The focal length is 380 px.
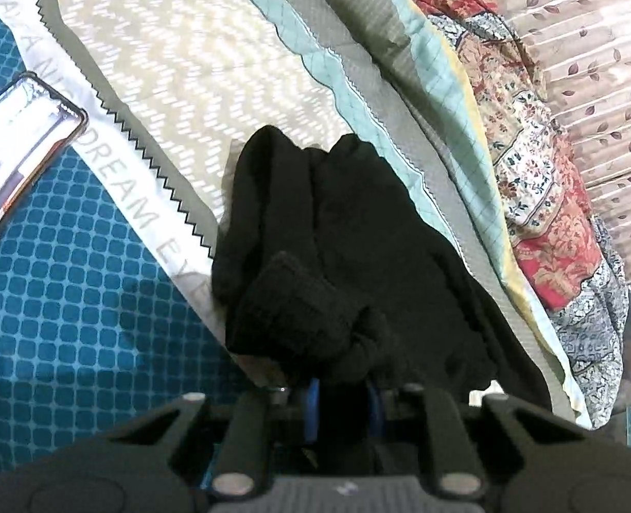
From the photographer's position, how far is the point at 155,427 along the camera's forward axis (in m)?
0.078

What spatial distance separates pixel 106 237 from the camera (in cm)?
21.6

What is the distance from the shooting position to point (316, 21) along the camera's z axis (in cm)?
52.7

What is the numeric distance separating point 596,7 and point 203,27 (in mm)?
1219

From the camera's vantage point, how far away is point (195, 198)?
0.890 ft

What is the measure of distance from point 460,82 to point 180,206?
1.838 feet

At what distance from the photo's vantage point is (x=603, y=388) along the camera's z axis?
0.819m

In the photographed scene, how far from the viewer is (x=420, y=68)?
59.0 cm

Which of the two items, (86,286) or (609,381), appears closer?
(86,286)

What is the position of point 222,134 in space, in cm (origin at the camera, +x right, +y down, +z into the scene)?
(-8.3, -10.8, 32.0)

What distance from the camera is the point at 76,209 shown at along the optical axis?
0.208 meters

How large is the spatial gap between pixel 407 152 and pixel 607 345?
823 millimetres

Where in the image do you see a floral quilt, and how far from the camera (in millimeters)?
[532,158], 658 millimeters

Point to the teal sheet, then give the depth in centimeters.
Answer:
(54, 312), 17.6 centimeters

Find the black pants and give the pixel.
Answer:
[337,245]

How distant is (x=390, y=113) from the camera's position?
577 millimetres

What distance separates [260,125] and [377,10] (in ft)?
1.279

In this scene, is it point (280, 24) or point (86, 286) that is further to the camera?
point (280, 24)

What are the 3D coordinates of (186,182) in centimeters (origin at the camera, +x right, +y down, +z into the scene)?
(-9.7, -5.6, 27.1)

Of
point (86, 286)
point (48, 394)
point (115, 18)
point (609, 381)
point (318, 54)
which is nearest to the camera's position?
point (48, 394)
